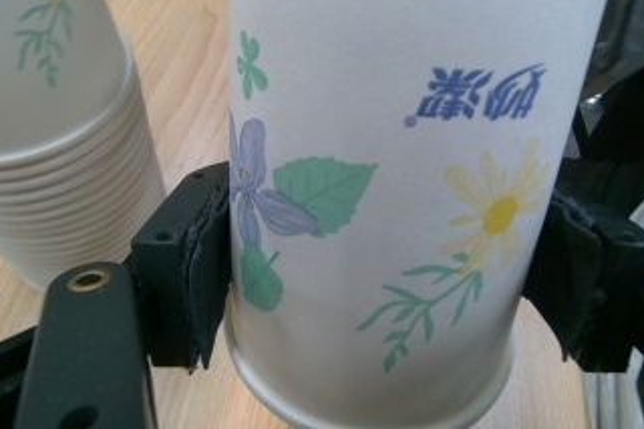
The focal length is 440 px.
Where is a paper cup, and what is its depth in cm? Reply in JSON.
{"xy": [409, 47], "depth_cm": 5.3}
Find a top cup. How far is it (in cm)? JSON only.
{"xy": [13, 61], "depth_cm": 10.0}
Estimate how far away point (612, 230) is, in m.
0.074
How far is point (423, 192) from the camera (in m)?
0.061
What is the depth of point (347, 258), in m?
0.067
